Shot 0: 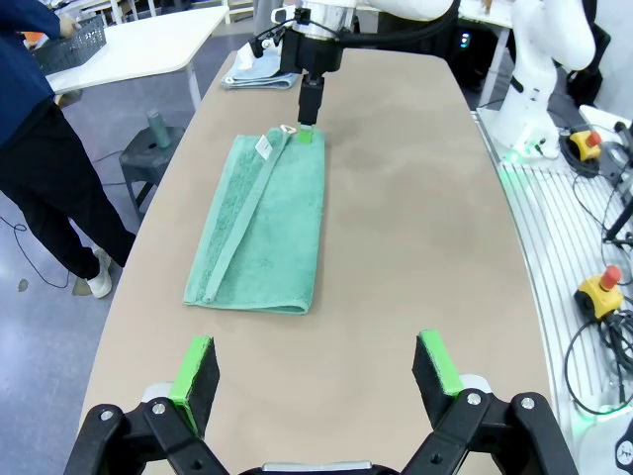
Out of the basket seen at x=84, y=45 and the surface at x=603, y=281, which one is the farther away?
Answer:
The basket seen at x=84, y=45
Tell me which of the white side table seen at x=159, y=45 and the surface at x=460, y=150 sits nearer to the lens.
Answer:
The surface at x=460, y=150
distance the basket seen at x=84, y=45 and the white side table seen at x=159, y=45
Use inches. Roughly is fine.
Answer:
12 inches
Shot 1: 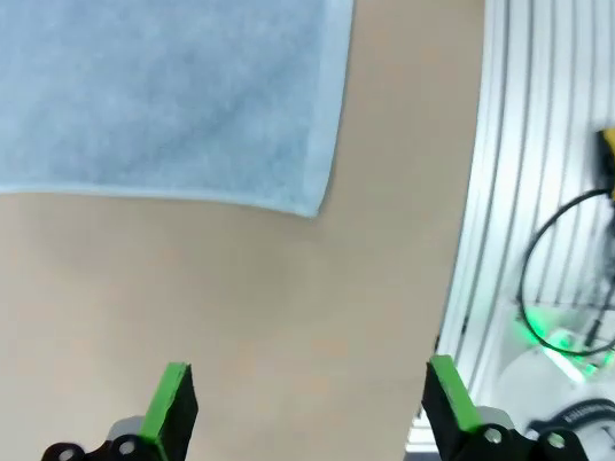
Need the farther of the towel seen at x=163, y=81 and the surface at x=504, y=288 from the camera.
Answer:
The surface at x=504, y=288
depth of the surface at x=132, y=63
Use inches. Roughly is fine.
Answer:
11 inches
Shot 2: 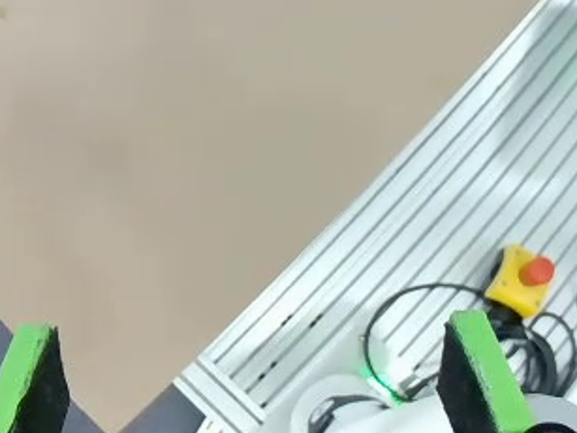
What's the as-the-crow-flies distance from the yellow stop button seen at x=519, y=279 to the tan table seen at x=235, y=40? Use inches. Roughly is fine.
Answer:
19 inches
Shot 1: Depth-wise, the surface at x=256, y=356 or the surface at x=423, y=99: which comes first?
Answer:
The surface at x=423, y=99
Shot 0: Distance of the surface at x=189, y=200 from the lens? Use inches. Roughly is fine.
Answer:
22 inches
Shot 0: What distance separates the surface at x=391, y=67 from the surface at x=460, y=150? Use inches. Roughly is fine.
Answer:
14 inches
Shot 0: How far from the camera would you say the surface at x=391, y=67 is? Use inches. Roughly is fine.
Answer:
32 inches
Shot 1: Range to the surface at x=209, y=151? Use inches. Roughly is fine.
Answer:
11 inches
